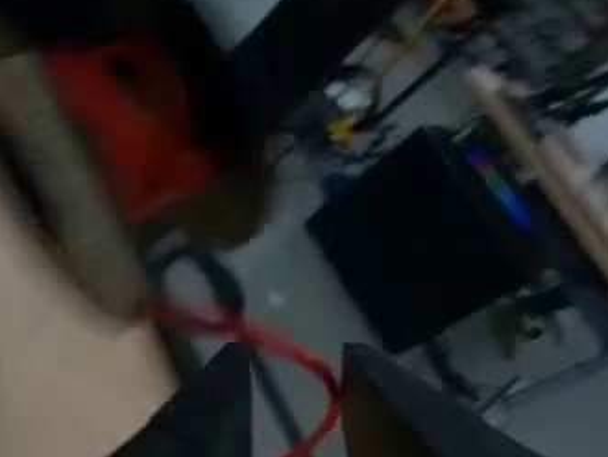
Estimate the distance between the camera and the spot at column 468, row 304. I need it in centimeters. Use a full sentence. The distance from the camera to the spot at column 468, row 304 is 201 centimetres.
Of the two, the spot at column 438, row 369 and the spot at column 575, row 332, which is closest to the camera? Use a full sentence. Out of the spot at column 438, row 369 and the spot at column 575, row 332, closest to the camera is the spot at column 438, row 369.
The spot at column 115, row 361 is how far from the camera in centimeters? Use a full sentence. From the viewpoint of this photo, the spot at column 115, row 361 is 41 centimetres away.
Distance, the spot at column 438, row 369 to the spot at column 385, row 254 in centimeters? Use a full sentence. The actual distance between the spot at column 438, row 369 and the spot at column 385, row 254 is close to 59 centimetres.
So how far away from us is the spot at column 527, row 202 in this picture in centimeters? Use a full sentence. Seen from the camera, the spot at column 527, row 202 lies at a depth of 242 centimetres.
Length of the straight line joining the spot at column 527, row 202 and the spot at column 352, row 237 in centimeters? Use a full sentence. The straight-line distance between the spot at column 527, row 202 and the spot at column 352, row 237 is 74 centimetres.
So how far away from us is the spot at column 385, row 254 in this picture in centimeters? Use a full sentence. The distance from the camera to the spot at column 385, row 254 is 213 centimetres.
